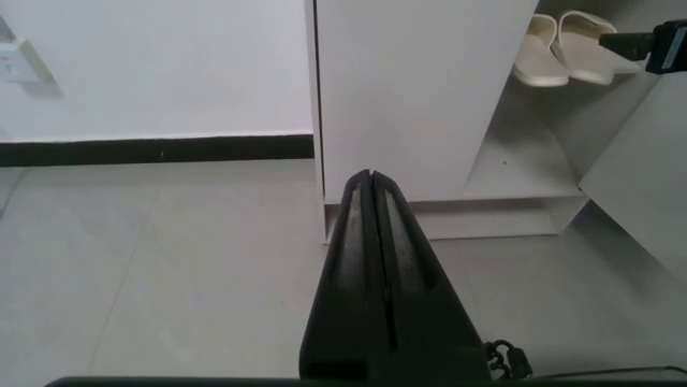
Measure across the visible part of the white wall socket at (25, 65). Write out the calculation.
Physical size ≈ 6.4 cm
Endpoints: (25, 40), (25, 82)
Size in the image = 82 − 40 = 42 px
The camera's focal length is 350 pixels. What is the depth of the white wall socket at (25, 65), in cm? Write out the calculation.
Distance = focal length × physical size ÷ size in the image = 350 × 6.4 ÷ 42 = 53.3 cm
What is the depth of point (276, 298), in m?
0.52
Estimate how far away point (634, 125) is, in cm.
41.4
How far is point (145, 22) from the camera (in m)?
0.51
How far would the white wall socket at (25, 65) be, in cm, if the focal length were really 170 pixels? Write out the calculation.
Distance = focal length × physical size ÷ size in the image = 170 × 6.4 ÷ 42 = 25.9 cm
